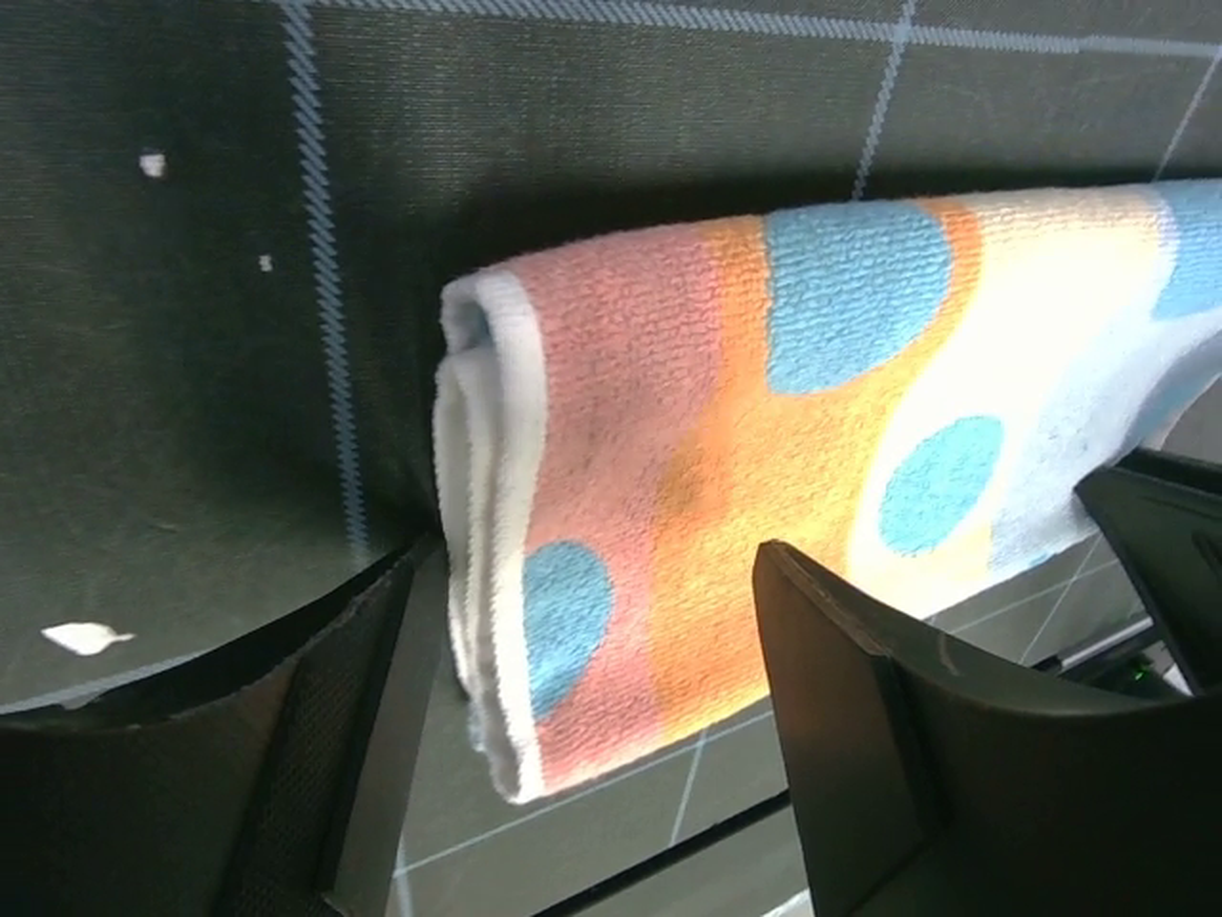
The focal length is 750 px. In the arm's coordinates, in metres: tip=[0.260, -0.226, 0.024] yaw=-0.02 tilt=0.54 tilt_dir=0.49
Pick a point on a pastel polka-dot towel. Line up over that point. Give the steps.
Pastel polka-dot towel: pixel (884, 386)
Where the gripper would land: (596, 554)
Offset right in the image ~ 0.066 m
Offset up in the image ~ 0.023 m
Image right, in the arm's axes = (cos(yaw), sin(yaw)) = (cos(-0.02), sin(-0.02)) = (1.000, -0.020)
Image up, in the arm's axes = (-sin(yaw), cos(yaw)) = (0.020, 1.000)
Move = offset right * image right + offset up * image up = 0.066 * (1.000, -0.020) + 0.023 * (0.020, 1.000) = (0.066, 0.022) m
Goal = tip + move = (0.260, -0.226) + (0.066, 0.022) = (0.326, -0.204) m
Length of the move = sqrt(0.066**2 + 0.022**2) = 0.070 m
Lined up before the move (within 0.02 m)? 0.070 >= 0.02, so no
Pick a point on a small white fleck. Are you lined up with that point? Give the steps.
Small white fleck: pixel (86, 639)
Where the gripper would land: (596, 554)
Offset right in the image ~ -0.088 m
Offset up in the image ~ 0.003 m
Image right, in the arm's axes = (cos(yaw), sin(yaw)) = (cos(-0.02), sin(-0.02)) = (1.000, -0.020)
Image up, in the arm's axes = (-sin(yaw), cos(yaw)) = (0.020, 1.000)
Move = offset right * image right + offset up * image up = -0.088 * (1.000, -0.020) + 0.003 * (0.020, 1.000) = (-0.088, 0.005) m
Goal = tip + move = (0.260, -0.226) + (-0.088, 0.005) = (0.172, -0.221) m
Length of the move = sqrt((-0.088)**2 + 0.005**2) = 0.088 m
Lined up (within 0.02 m)? 0.088 >= 0.02, so no
